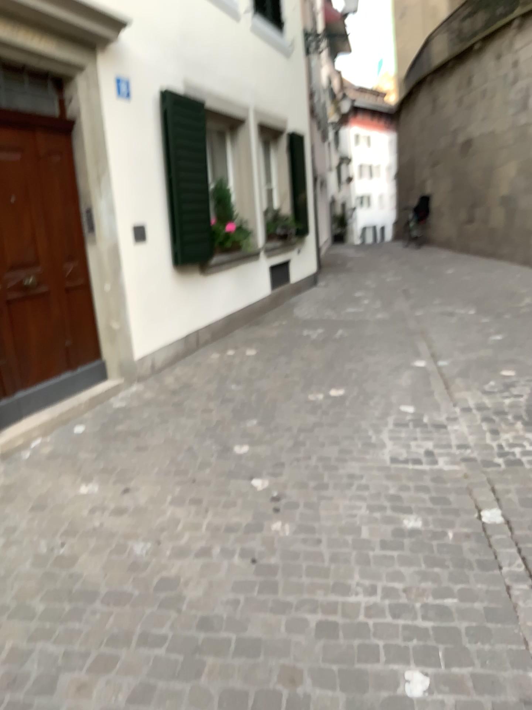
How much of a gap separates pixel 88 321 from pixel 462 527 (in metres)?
3.15

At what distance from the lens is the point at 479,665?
1.91m

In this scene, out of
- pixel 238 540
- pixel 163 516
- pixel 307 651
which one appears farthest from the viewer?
pixel 163 516

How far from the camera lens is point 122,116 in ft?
15.9

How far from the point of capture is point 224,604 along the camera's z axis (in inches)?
88.0

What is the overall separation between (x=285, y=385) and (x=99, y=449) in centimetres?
165

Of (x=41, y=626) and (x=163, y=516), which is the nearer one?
(x=41, y=626)

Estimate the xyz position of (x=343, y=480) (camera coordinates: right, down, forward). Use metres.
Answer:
(0.41, 0.68, 3.19)

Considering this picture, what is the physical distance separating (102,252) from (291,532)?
2.83 m

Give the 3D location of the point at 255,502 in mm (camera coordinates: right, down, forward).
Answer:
(-61, 746, 2988)

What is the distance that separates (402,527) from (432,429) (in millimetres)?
1202

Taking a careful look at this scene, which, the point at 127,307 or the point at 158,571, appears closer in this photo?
the point at 158,571

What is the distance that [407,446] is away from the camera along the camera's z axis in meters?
3.56

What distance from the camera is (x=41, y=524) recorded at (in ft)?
9.34

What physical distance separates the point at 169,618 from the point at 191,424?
1939 millimetres

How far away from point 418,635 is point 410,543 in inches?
22.0

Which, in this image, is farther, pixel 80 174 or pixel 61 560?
pixel 80 174

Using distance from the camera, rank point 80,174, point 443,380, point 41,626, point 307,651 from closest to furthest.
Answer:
point 307,651, point 41,626, point 80,174, point 443,380

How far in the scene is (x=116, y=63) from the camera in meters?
4.65

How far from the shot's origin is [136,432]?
155 inches

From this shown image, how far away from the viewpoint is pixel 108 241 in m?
4.61

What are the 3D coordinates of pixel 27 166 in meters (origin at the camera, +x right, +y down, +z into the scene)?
(-1.60, -1.24, 3.98)

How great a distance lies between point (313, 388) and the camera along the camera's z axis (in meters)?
4.70
